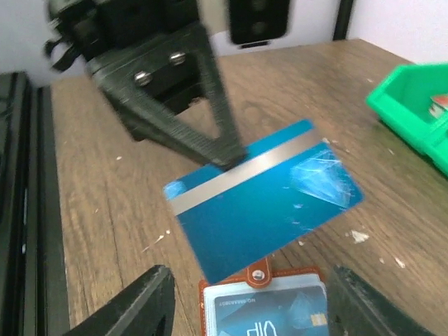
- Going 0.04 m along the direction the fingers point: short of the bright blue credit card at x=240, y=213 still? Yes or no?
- Yes
